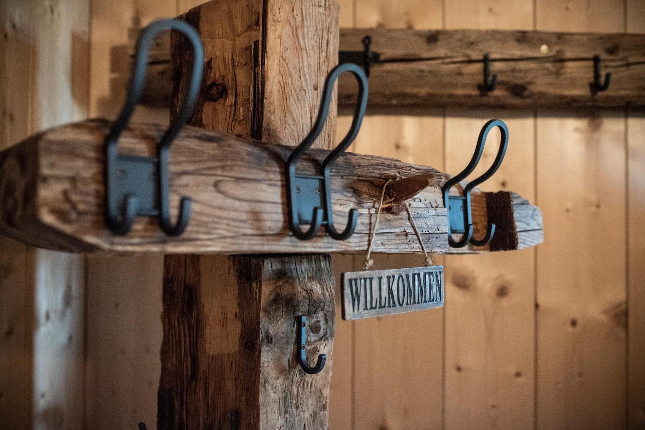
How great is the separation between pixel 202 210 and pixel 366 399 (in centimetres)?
87

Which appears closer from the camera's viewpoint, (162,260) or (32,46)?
(32,46)

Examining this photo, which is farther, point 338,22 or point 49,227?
point 338,22

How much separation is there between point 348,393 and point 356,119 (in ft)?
2.78

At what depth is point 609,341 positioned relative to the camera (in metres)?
1.18

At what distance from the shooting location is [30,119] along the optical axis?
898 millimetres

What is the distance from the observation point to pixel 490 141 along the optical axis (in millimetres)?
1185

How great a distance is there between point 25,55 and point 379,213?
31.8 inches

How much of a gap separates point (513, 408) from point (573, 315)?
0.29 metres

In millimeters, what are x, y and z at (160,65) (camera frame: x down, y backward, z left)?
(-338, -1007, 366)

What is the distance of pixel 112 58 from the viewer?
1059 millimetres

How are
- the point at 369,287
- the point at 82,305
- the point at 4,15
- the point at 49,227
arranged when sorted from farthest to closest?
the point at 82,305, the point at 4,15, the point at 369,287, the point at 49,227

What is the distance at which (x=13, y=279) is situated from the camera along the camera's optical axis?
0.88 metres

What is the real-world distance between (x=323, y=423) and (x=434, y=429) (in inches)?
23.9

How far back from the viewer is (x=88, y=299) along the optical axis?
3.45 ft

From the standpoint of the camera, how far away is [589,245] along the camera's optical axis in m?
1.19

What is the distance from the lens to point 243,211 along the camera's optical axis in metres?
0.48

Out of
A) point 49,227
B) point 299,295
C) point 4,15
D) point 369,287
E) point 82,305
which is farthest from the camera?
point 82,305

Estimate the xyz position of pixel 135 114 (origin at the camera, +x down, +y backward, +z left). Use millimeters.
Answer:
(-242, -1067, 448)

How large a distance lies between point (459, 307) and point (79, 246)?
977mm

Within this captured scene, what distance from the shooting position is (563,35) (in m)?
1.11

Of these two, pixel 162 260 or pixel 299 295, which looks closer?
pixel 299 295

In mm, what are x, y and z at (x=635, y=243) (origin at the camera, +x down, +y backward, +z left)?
(77, -1188, -836)
